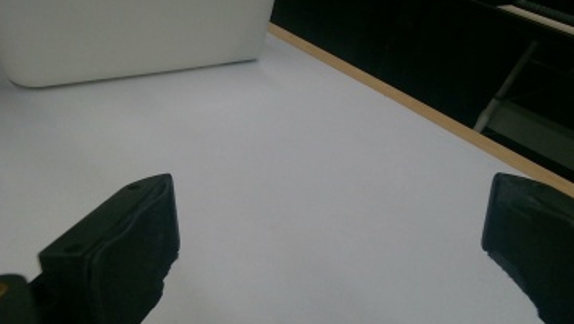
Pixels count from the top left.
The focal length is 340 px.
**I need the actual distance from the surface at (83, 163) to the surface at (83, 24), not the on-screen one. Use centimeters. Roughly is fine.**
My estimate is 12 cm.

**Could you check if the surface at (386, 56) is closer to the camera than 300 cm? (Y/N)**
Y

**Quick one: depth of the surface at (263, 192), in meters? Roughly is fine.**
Somewhere near 0.25 m.

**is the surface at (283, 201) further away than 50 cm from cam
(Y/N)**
N

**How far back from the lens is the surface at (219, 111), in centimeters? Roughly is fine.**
I'd say 33 cm.

